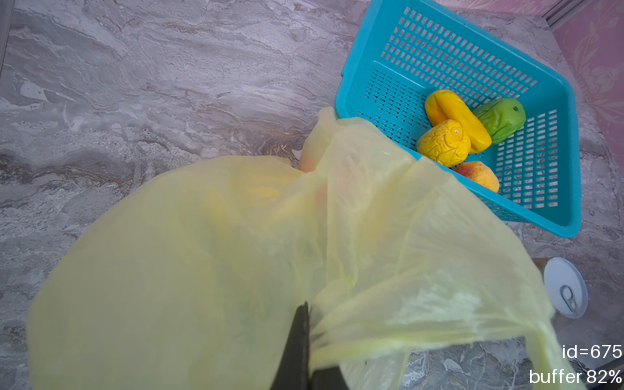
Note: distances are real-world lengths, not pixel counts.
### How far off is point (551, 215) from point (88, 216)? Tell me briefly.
Best guess: 61 centimeters.

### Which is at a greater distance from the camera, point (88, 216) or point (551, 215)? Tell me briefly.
Looks like point (551, 215).

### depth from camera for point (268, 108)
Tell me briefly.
Point (268, 108) sits about 35 centimeters away.

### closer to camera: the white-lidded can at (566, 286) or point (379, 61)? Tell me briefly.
The white-lidded can at (566, 286), it seems.

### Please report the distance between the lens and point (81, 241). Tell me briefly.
Maybe 24 centimeters.

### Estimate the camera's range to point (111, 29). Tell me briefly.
About 33 centimeters.

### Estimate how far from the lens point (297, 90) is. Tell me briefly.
The depth is 37 centimeters.

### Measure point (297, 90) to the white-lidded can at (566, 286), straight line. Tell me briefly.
roughly 48 centimeters

